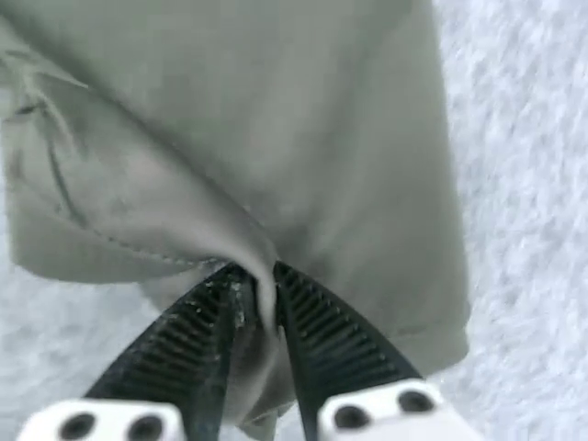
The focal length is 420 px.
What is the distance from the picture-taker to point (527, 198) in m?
0.169

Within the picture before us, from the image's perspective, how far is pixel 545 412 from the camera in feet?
0.795

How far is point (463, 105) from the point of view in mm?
147

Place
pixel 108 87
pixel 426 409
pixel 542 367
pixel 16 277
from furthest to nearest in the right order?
1. pixel 542 367
2. pixel 16 277
3. pixel 108 87
4. pixel 426 409

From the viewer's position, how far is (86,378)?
0.171 meters

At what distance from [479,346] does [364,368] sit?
0.462 ft

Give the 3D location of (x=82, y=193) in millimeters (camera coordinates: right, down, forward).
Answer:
(-61, -6, 124)

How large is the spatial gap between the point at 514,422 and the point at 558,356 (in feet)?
0.180

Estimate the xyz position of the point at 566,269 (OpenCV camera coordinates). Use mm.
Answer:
(125, 25, 188)

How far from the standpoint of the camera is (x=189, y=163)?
0.420ft

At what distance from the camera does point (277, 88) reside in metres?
0.123

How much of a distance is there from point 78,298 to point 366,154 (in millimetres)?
115

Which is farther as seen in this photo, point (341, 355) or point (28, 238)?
point (28, 238)

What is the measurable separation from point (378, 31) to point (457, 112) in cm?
4.7

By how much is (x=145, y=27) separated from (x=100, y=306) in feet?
0.331

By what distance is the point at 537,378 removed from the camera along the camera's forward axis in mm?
223

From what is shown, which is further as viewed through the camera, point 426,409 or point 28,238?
point 28,238

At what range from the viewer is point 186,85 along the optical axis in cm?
11.9

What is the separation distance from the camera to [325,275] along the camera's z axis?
150mm

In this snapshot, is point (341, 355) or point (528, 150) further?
point (528, 150)

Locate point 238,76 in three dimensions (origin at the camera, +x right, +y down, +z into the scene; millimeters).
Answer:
(-14, -40, 120)

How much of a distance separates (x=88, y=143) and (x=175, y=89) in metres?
0.029

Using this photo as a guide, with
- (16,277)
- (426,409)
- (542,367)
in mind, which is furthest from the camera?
(542,367)
